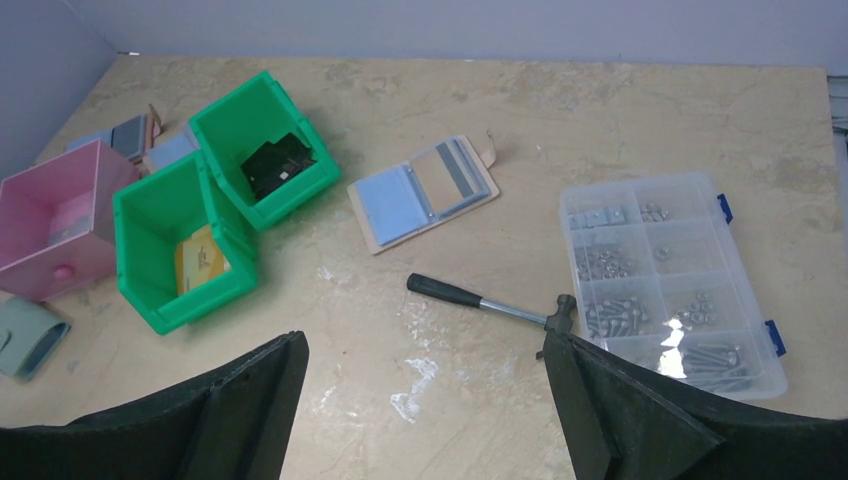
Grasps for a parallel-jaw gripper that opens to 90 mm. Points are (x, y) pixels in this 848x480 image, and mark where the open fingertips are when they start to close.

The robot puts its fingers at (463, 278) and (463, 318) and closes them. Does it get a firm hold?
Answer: Yes

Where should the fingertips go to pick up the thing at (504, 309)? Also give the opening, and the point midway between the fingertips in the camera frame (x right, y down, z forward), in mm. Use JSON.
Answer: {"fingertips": [[466, 318], [479, 286]], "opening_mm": 35, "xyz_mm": [41, 58, 434]}

